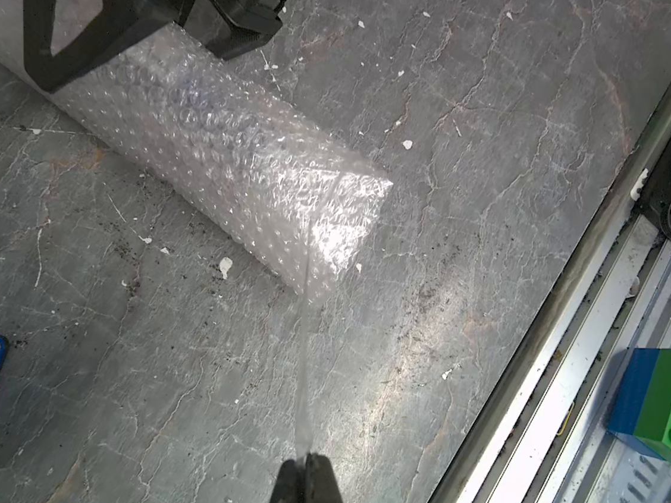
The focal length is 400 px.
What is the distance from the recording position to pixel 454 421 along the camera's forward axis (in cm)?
27.8

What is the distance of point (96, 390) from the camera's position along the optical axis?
219 mm

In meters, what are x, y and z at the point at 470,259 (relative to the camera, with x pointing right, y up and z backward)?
(0.099, -0.006, -0.308)

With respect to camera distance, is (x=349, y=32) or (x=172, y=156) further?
(x=349, y=32)

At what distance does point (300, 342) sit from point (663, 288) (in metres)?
0.31

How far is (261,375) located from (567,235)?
26.4 centimetres

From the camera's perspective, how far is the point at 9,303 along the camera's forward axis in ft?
0.70

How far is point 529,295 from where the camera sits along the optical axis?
317mm

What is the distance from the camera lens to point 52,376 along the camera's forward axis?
214 millimetres

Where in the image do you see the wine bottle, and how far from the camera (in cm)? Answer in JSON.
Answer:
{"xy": [196, 97], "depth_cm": 20.9}

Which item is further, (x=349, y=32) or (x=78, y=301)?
(x=349, y=32)

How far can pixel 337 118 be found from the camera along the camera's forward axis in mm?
300

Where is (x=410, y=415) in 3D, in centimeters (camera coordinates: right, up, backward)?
(5.0, -10.3, -27.0)

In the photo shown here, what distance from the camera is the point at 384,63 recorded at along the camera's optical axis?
322mm

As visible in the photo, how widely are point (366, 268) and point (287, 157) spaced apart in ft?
0.33

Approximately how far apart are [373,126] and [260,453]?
22.7 centimetres

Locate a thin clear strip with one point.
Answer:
(304, 367)

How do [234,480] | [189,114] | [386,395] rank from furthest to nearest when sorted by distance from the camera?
[386,395]
[234,480]
[189,114]

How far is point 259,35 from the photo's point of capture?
249 mm
